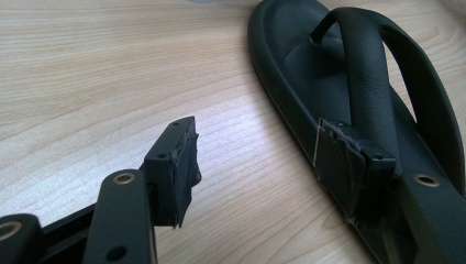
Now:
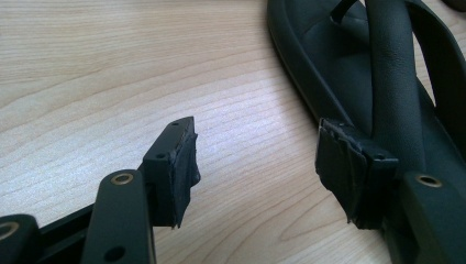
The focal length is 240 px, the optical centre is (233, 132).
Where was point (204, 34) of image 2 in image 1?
[186, 63]
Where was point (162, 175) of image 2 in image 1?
on the gripper
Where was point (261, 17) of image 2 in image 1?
[242, 41]
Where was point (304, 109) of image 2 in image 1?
[288, 132]
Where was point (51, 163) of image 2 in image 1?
[31, 206]
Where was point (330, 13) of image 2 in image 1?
[310, 35]
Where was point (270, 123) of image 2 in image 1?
[254, 149]
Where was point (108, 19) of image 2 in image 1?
[89, 55]
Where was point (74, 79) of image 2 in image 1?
[55, 118]
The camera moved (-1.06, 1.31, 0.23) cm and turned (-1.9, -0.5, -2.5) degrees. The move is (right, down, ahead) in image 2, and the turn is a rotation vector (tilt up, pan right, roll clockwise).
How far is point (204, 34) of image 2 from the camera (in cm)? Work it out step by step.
Same point in image 1: (186, 63)
Lens distortion: small
Corrected for the turn = (186, 63) rotated by (1.9, 0.5, 2.5) degrees = (191, 52)
Disparity in y = 52 - 34 = 18 px
Pixels from centre = 52 - 132 = -80 px
Depth = (focal length * move down - pixels from centre * move ahead) / disparity = (240 * 1.31 - (-80) * 0.23) / 18 = (314.4 - (-18.4)) / 18 = 332.8 / 18 = 18.5 cm
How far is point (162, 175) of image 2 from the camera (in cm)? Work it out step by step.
Same point in image 1: it moves with the camera, so can't triangulate
Depth by eye: about 7.3 cm
